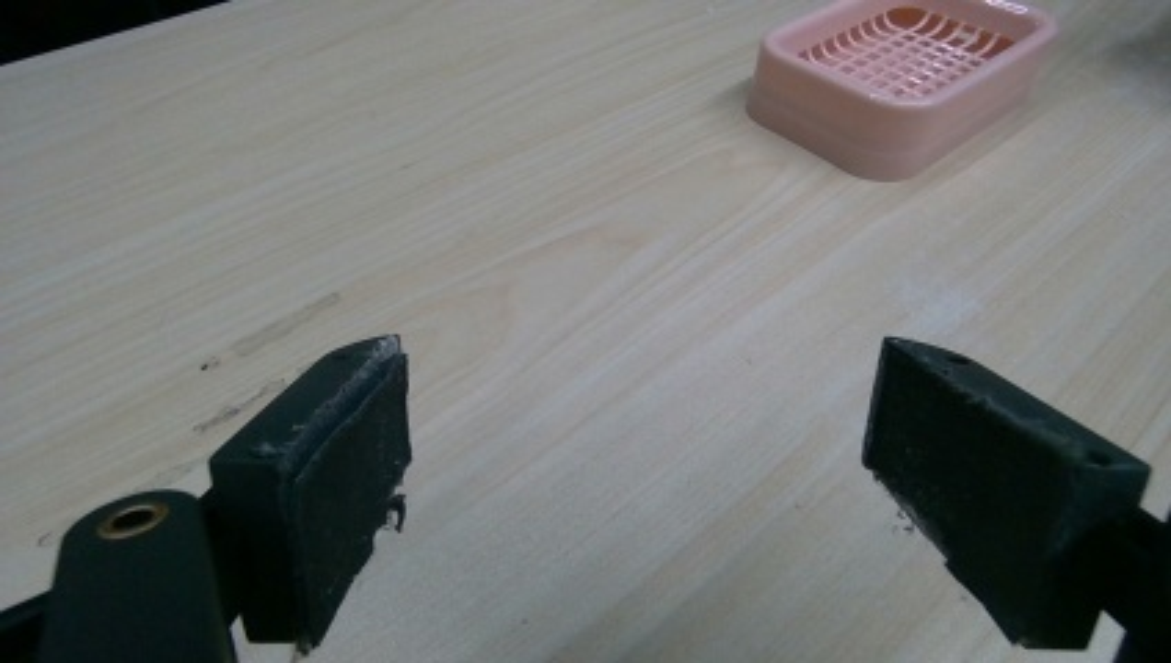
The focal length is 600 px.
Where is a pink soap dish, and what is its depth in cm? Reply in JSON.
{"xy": [887, 100], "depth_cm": 23.0}
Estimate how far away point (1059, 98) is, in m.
0.287
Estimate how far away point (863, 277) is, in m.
0.218
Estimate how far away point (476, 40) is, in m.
0.343
